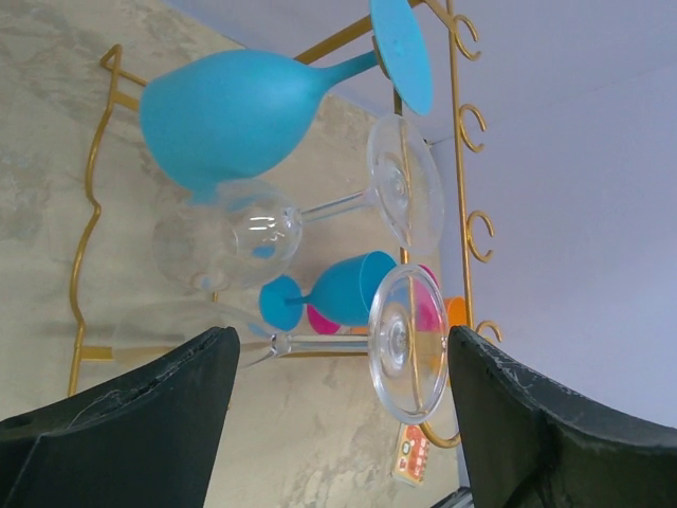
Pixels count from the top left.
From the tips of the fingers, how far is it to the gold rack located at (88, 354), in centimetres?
35.7 cm.
